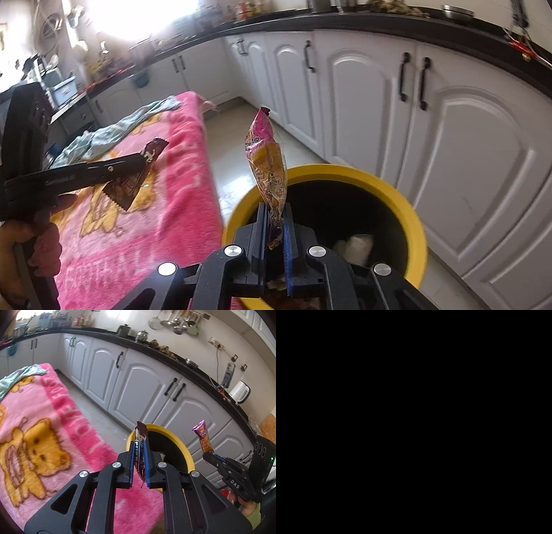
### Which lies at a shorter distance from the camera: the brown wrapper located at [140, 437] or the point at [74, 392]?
the brown wrapper located at [140, 437]

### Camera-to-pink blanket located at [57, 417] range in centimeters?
around 20.8 cm

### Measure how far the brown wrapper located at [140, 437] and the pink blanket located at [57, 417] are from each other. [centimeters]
around 22.1 cm

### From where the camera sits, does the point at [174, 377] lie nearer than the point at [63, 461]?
no

